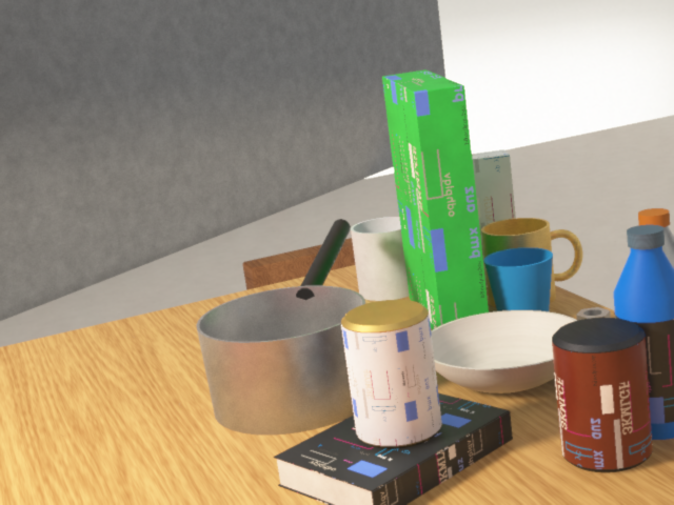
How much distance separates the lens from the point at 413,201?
1299mm

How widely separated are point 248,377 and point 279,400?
0.04 metres

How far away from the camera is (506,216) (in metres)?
1.42

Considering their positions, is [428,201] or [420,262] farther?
[420,262]

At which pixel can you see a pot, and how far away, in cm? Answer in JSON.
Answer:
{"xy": [282, 368], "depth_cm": 106.9}

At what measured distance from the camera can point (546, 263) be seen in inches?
49.41

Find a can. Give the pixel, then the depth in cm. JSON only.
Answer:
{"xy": [392, 374], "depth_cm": 93.8}

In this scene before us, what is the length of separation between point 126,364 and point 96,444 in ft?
0.74

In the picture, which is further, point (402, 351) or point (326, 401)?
point (326, 401)

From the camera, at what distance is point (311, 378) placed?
3.531 feet

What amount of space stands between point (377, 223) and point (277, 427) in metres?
0.47

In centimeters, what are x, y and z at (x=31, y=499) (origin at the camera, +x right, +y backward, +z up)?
(-27.3, -102.5, -22.1)

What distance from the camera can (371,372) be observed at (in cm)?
94.2

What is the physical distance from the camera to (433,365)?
37.92 inches

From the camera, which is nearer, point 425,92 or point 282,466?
point 282,466

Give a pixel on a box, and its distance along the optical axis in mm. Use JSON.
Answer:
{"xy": [436, 195], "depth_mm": 1218}

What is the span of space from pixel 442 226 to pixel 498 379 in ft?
0.72

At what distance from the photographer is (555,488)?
0.91 m

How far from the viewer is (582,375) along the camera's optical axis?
90.7 cm

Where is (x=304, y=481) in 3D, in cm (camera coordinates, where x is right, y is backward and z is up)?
(-2.7, -95.7, -19.1)
